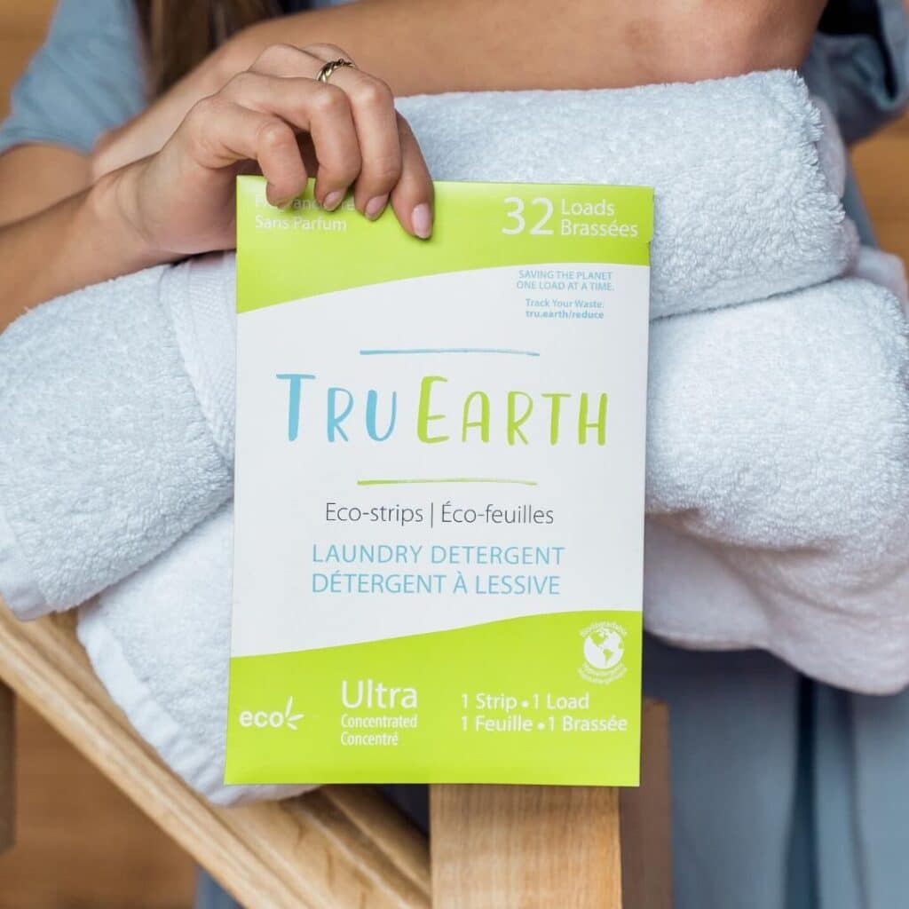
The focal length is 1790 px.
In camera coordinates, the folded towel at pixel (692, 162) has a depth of 67.5 cm.
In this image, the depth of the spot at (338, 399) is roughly 65.1 cm.
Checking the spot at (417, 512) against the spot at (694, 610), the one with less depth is the spot at (417, 512).
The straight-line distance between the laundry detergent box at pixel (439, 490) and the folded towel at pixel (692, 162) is 15.7 cm.
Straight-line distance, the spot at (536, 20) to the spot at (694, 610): 26.3 cm.
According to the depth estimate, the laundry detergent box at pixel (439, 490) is 65.6 cm from the camera.
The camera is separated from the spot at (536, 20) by 75.1 cm.
